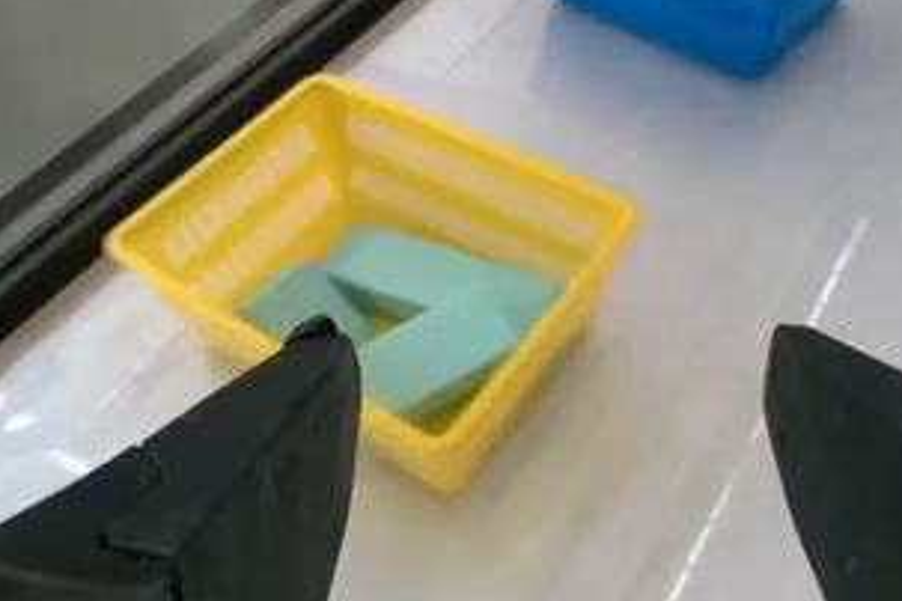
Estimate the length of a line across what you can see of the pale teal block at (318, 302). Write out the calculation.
Actual span ≈ 3.6 cm
Edges: (254, 300), (355, 304)
Span in the image = √((355 − 254)² + (304 − 300)²) = 101 px
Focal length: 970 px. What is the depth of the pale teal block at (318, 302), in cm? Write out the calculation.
Depth = focal length × actual span / span in the image = 970 × 3.6 / 101 = 34.6 cm
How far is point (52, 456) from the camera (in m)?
0.343
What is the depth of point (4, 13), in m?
2.229
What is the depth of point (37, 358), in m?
0.376
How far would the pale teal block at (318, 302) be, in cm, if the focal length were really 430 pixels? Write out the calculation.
Depth = focal length × actual span / span in the image = 430 × 3.6 / 101 = 15.3 cm
